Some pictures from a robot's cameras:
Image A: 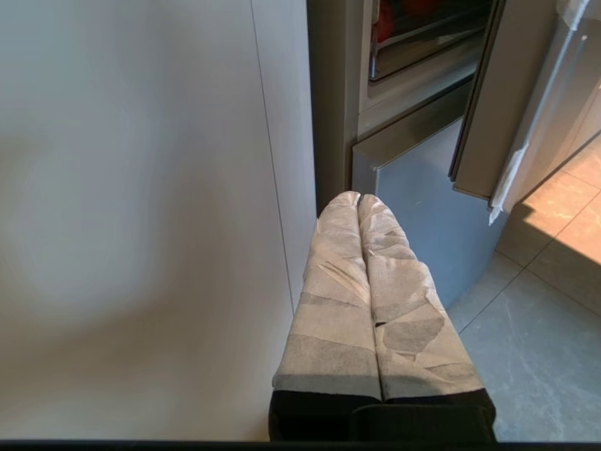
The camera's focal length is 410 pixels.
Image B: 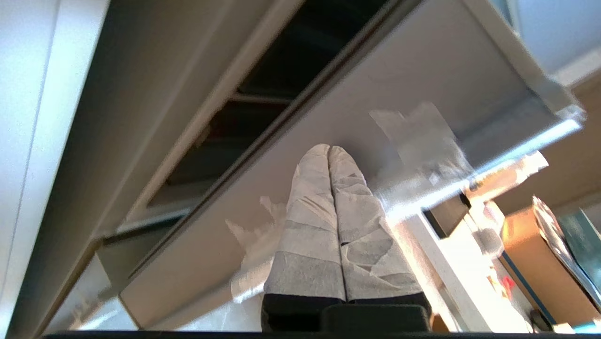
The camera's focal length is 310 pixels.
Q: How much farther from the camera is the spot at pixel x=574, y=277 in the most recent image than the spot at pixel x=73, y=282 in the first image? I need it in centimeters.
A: 46.9 centimetres
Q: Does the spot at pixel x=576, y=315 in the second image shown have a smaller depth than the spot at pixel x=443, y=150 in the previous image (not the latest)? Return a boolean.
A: False
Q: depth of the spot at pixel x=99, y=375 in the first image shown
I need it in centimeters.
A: 47.2 centimetres
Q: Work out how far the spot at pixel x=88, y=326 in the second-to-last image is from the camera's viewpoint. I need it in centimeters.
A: 42.1 centimetres
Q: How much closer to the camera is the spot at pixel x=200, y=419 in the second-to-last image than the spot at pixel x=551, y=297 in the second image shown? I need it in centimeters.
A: 18.6 centimetres
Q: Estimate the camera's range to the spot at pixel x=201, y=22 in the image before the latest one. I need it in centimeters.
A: 33.6 centimetres
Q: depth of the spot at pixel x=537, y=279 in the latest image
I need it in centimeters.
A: 90.2 centimetres
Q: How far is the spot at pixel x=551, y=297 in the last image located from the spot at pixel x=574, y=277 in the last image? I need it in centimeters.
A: 9.1 centimetres
